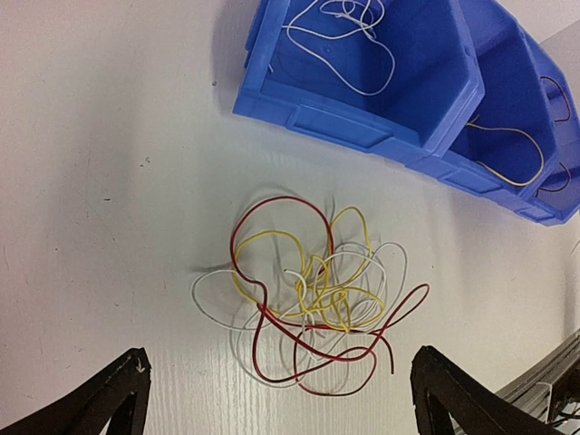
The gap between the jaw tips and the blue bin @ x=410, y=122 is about 21.7 centimeters.
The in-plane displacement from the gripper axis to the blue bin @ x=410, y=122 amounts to 10.6 centimeters right and 5.5 centimeters up.
